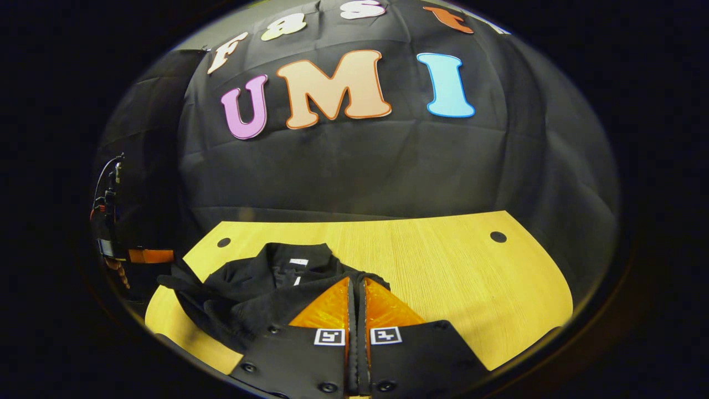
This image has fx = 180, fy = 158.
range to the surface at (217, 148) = 64.1 cm
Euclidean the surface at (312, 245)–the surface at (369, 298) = 36.2 cm
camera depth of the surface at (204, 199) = 80.3 cm
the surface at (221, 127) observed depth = 58.3 cm
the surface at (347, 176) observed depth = 62.6 cm
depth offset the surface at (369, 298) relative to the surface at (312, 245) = -34.5 cm
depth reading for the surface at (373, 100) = 46.6 cm
